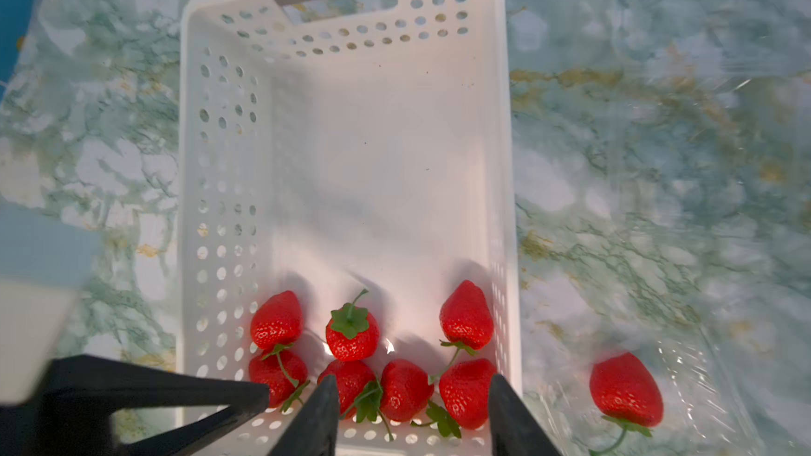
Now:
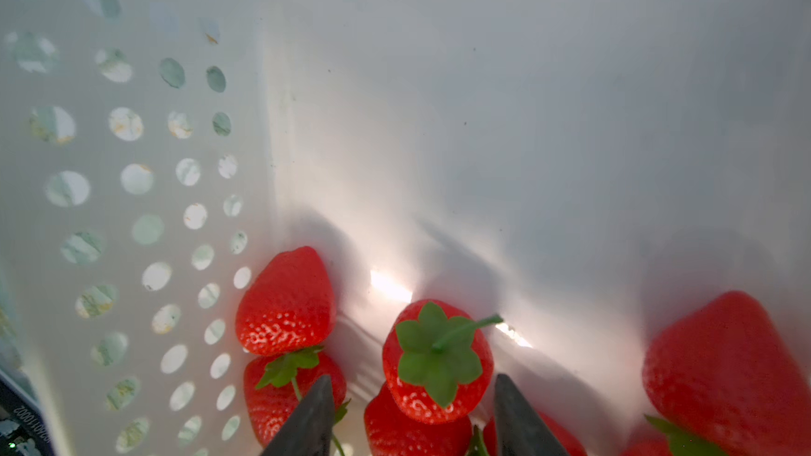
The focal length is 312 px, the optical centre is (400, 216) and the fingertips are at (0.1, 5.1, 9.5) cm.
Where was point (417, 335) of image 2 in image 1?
[340, 315]
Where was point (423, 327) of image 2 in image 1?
[342, 314]
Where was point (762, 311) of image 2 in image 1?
[474, 286]
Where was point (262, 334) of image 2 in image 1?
[264, 332]
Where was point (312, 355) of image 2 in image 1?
[289, 347]
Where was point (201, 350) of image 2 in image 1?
[232, 340]
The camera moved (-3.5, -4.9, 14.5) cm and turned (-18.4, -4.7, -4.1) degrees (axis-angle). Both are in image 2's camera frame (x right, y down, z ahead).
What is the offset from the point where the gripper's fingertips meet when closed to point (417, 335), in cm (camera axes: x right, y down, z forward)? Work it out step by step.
Same point in image 1: (340, 315)
Lens distortion: small
With the camera's turn undone = (340, 315) rotated by (18.4, 4.7, 4.1) degrees = (365, 208)
Disparity in y = 208 - 335 = -127 px
Pixels from centre = 208 - 216 = -8 px
Depth = (focal length × move down - pixels from centre × move ahead) / disparity = (312 × (-4.9) - (-8) × 14.5) / (-127) = (-1528.8 - (-116)) / (-127) = -1412.8 / (-127) = 11.1 cm
Right of the camera ≈ 0.6 cm
Down from the camera ≈ 4.0 cm
Offset = (right, down, depth) - fingertips = (0.6, 4.0, 11.1) - (0.1, 5.1, 9.5) = (0.5, -1.1, 1.6) cm
Would closing now pinch that exact spot? no
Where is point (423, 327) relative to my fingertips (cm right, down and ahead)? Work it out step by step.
Same point in image 1: (342, 314)
Lens distortion: small
With the camera's turn undone = (342, 314) rotated by (18.4, 4.7, 4.1) degrees = (367, 207)
Disparity in y = 207 - 327 = -120 px
Pixels from centre = 207 - 216 = -9 px
Depth = (focal length × move down - pixels from centre × move ahead) / disparity = (312 × (-4.9) - (-9) × 14.5) / (-120) = (-1528.8 - (-130.5)) / (-120) = -1398.3 / (-120) = 11.7 cm
Right of the camera ≈ 0.8 cm
Down from the camera ≈ 3.9 cm
Offset = (right, down, depth) - fingertips = (0.8, 3.9, 11.7) - (0.1, 5.1, 9.5) = (0.7, -1.2, 2.2) cm
Would closing now pinch that exact spot? no
